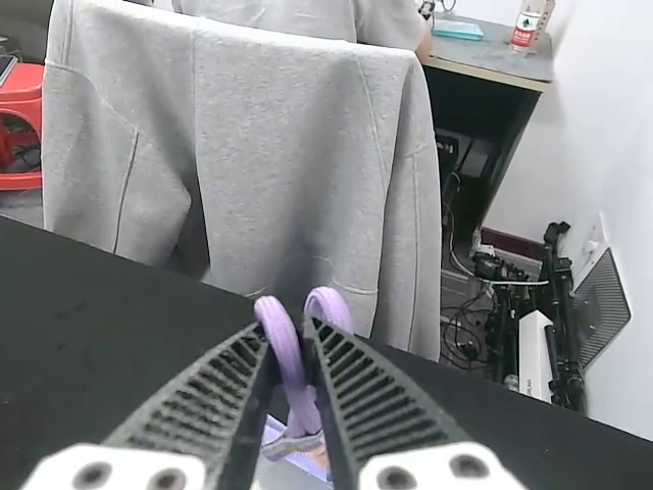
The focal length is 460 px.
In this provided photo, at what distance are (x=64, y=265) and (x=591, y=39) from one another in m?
1.535

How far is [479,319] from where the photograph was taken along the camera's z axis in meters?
1.449

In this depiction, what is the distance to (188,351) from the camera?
0.470m

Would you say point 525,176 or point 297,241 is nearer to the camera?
point 297,241

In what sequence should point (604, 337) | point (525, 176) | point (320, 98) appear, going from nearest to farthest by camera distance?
point (320, 98) < point (604, 337) < point (525, 176)

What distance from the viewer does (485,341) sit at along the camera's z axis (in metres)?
1.383

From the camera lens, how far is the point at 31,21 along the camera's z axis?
1845mm

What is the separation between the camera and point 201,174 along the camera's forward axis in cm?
62.5

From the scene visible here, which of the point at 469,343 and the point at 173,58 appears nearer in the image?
the point at 173,58

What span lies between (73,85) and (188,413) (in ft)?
2.015

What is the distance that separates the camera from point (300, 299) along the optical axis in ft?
2.459

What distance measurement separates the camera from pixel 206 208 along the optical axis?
650 mm

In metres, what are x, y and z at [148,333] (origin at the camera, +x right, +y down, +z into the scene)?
(-0.178, 0.096, 0.479)

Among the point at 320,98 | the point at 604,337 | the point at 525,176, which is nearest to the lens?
the point at 320,98

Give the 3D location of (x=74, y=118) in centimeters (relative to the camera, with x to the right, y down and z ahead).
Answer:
(-32.3, -16.1, 61.2)

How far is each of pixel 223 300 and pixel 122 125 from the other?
27.7cm

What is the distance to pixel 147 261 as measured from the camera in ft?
2.375

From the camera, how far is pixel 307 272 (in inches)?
27.87

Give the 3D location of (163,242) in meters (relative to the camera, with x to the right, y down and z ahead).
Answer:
(-0.237, 0.003, 0.702)

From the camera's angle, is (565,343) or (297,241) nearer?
(297,241)

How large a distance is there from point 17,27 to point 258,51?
1899 millimetres

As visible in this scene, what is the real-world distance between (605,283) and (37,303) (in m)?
1.236

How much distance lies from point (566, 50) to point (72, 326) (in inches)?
62.84
